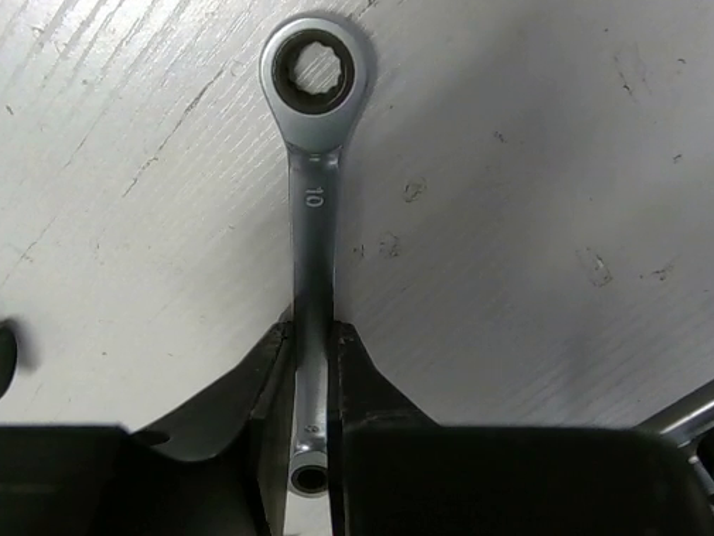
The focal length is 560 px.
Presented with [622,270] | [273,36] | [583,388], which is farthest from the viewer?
[583,388]

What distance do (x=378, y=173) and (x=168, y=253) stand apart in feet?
0.179

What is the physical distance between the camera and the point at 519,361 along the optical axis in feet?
0.512

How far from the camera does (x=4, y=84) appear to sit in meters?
0.112

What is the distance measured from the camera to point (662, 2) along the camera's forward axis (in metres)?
0.110

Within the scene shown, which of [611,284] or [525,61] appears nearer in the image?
[525,61]

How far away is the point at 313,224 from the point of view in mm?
126

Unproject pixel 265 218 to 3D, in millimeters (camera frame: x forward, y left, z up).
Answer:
(130, 22, 12)

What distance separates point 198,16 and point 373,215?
5.6 cm

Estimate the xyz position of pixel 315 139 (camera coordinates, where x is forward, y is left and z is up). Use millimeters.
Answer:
(115, 9, 27)

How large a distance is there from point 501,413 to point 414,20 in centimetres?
11.2

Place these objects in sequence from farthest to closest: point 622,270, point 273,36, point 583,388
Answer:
point 583,388, point 622,270, point 273,36

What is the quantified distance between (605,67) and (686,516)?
4.19 inches

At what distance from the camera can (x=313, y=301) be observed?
13.6 centimetres

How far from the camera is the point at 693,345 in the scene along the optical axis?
0.511ft

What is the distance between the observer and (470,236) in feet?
0.443

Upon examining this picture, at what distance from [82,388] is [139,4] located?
106 mm

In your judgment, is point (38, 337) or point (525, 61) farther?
point (38, 337)

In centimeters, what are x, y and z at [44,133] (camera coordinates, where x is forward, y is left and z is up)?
(11.8, 6.8, 2.9)

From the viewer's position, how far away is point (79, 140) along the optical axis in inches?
4.68

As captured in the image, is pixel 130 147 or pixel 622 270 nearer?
pixel 130 147

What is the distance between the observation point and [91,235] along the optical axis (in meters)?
0.131
